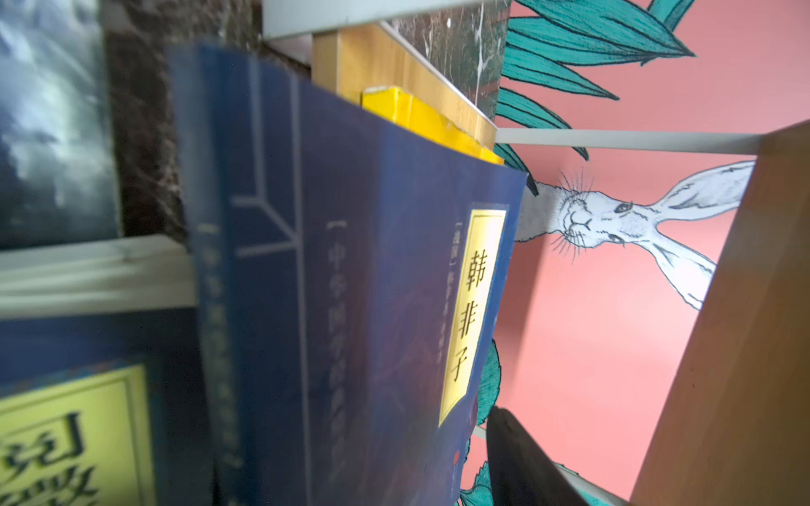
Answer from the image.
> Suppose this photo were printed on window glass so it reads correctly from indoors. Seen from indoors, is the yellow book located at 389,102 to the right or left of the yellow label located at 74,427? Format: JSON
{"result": "right"}
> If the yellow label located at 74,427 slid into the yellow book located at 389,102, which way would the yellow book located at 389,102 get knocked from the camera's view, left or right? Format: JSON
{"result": "right"}
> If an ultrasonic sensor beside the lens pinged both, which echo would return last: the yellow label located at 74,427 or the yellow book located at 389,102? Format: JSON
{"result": "the yellow book"}
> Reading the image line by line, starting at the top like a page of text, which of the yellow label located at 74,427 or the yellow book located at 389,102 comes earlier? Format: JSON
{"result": "the yellow book"}
